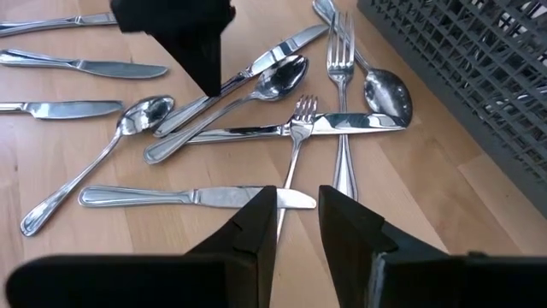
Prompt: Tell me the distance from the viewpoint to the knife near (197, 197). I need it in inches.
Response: Roughly 9.6 in from the viewpoint.

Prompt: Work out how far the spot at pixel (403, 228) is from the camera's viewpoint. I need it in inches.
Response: It's 8.7 in away.

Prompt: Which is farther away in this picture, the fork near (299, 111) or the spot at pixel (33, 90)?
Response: I'd go with the spot at pixel (33, 90).

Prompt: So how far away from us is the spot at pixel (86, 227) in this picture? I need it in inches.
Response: Looks like 9.7 in.

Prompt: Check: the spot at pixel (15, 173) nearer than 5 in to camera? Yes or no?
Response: No

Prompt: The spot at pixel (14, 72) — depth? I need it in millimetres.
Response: Looks like 327 mm.

